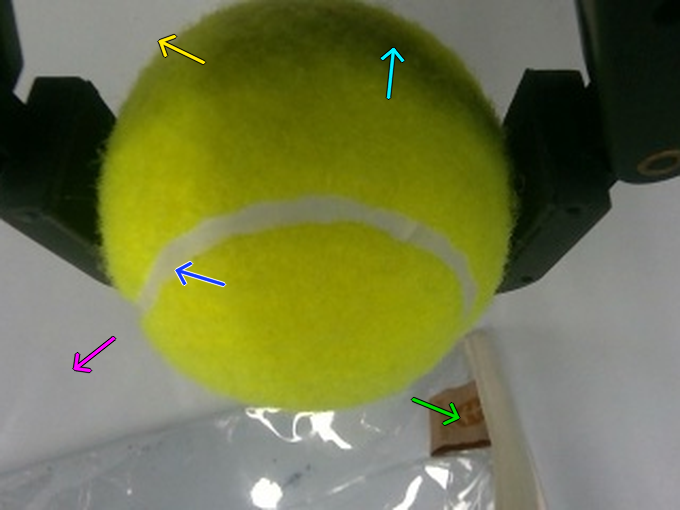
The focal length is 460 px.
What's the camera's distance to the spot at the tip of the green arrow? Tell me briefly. Somewhere near 5.3 in.
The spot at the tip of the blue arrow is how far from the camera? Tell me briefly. Approximately 2.6 in.
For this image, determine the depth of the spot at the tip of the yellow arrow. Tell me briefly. Estimated at 6.7 in.
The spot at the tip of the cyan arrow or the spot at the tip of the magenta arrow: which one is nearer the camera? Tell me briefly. The spot at the tip of the cyan arrow, I think.
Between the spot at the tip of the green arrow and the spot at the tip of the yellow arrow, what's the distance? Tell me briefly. Approximately 6.5 in.
